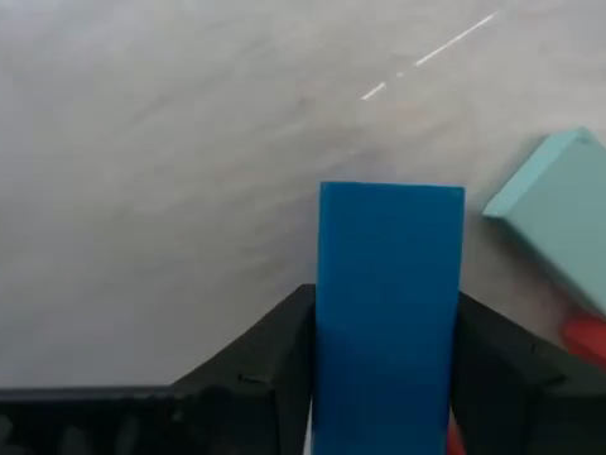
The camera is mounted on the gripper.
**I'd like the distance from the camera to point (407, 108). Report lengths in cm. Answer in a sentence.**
Point (407, 108) lies at roughly 10.7 cm from the camera.

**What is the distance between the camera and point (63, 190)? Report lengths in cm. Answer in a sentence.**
The camera sees point (63, 190) at a depth of 11.4 cm.

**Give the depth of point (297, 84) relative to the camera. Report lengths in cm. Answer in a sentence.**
The distance between the lens and point (297, 84) is 10.9 cm.

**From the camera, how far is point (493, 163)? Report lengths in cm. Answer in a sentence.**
From the viewpoint of this photo, point (493, 163) is 10.6 cm away.

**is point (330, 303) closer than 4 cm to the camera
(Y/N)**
N.

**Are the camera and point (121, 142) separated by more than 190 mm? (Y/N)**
N.

